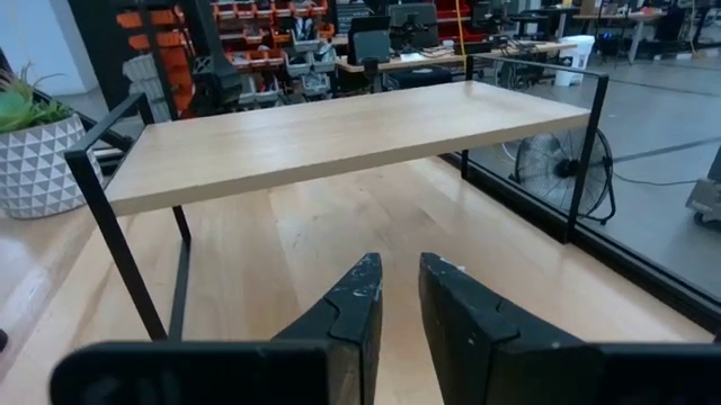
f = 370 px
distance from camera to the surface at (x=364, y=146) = 0.287 m
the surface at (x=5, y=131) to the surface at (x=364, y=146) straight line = 0.513 m
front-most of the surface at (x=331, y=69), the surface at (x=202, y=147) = The surface at (x=202, y=147)
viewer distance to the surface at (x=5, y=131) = 0.477 m
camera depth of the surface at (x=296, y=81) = 2.320 m
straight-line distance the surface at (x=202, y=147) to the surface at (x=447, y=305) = 0.287 m
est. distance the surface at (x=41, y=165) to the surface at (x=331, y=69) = 1.956 m
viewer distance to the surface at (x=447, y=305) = 0.078 m
